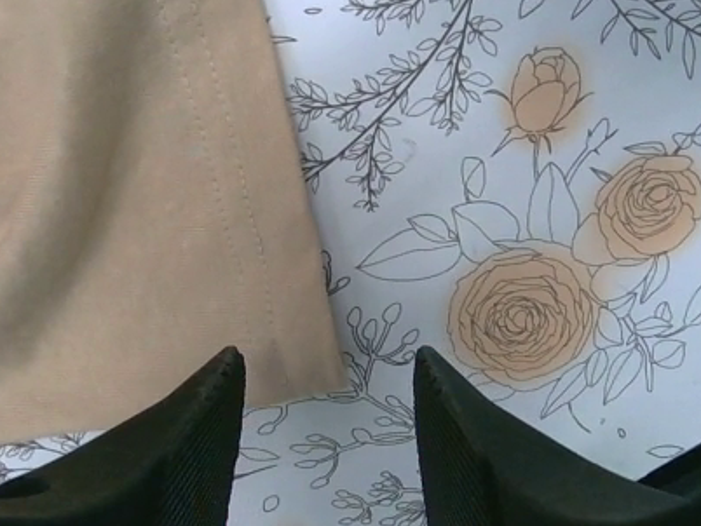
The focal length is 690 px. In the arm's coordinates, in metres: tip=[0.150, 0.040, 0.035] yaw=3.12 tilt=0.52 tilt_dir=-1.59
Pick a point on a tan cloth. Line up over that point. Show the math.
Tan cloth: pixel (40, 197)
Going straight down, the gripper lands at: (329, 318)
Offset right in the picture ≈ -0.068 m
Offset up in the picture ≈ 0.032 m
Picture right, in the arm's axes = (cos(yaw), sin(yaw)) = (cos(3.12), sin(3.12)) = (-1.000, 0.022)
Picture up, in the arm's axes = (-sin(yaw), cos(yaw)) = (-0.022, -1.000)
Move = offset right × picture right + offset up × picture up = -0.068 × (-1.000, 0.022) + 0.032 × (-0.022, -1.000) = (0.067, -0.033) m
New position = tip + move = (0.150, 0.040) + (0.067, -0.033) = (0.217, 0.007) m
Length of the move = √(0.067² + (-0.033)²) = 0.075 m
Lined up to begin with (within 0.02 m)? 0.075 ≥ 0.02, so no
